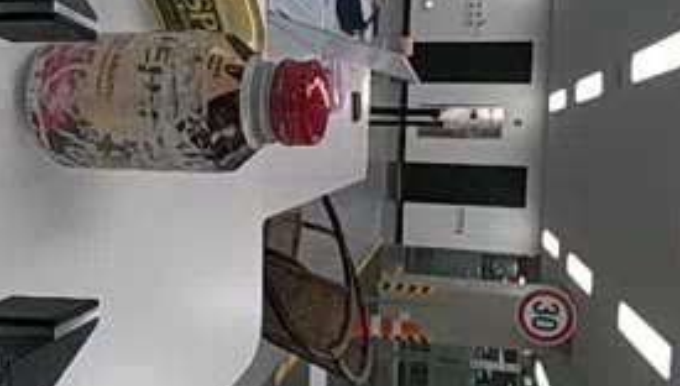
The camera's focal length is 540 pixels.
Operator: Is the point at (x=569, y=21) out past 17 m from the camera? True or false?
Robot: false
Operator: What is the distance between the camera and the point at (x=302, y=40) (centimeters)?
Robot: 100.4 cm or so.
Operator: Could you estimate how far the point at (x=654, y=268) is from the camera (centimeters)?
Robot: The camera is 424.2 cm from the point at (x=654, y=268).
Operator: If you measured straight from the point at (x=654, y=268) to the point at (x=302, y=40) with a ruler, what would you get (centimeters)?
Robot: approx 419.1 cm
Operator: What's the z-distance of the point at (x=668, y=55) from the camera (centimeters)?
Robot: Roughly 409.0 cm from the viewpoint.
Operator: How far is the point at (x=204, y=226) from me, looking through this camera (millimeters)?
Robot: Looks like 429 mm.
